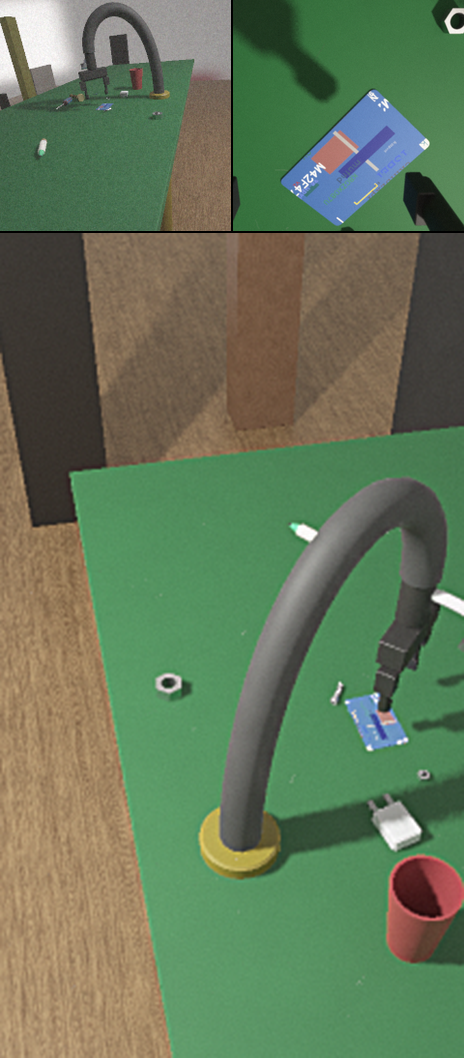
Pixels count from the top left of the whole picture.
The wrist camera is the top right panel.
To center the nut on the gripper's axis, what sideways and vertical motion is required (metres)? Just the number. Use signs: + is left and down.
[-0.078, -0.073]
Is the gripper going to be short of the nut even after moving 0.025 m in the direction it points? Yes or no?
yes
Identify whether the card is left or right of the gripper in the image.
right
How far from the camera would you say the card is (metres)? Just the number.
0.179
